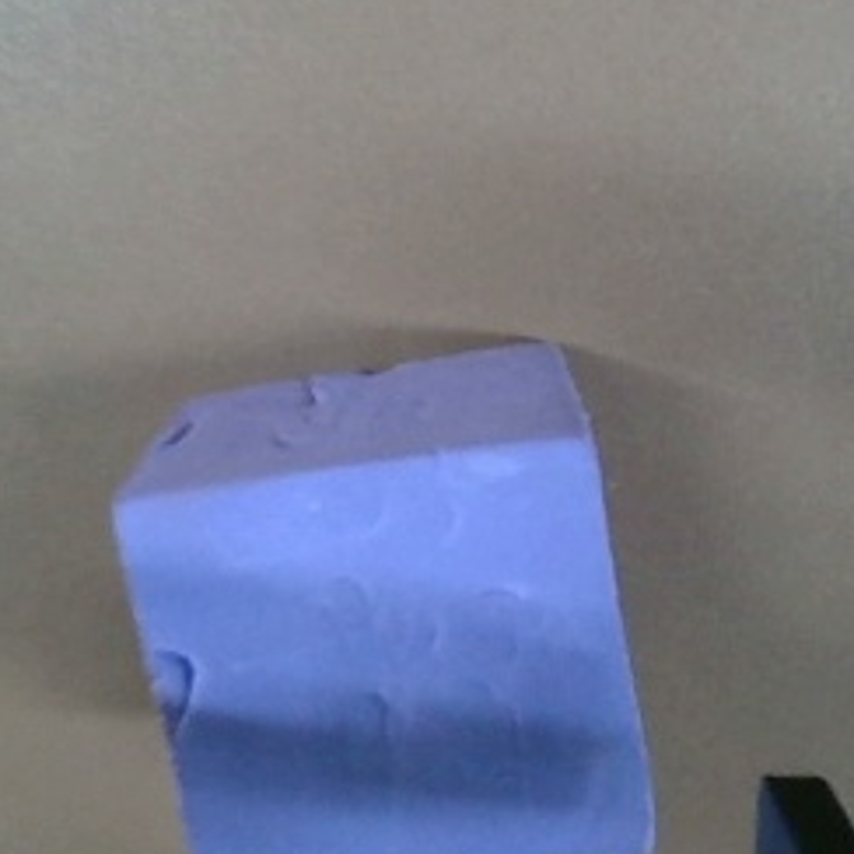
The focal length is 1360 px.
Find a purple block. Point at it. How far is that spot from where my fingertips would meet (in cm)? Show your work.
Where the fingertips would meet: pixel (359, 843), depth ≈ 16.4 cm
Purple block: pixel (369, 558), depth ≈ 16.8 cm
Ahead = object depth - fingertip depth = 16.8 - 16.4 = 0.4 cm
Right of the fingertips ≈ 0.1 cm
Down from the fingertips ≈ -3.4 cm
Distance = sqrt(ahead^2 + right^2 + down^2) = sqrt(0.4^2 + 0.1^2 + (-3.4)^2) = 3.4 cm
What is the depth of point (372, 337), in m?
0.22
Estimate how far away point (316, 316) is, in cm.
21.9
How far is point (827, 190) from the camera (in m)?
0.22
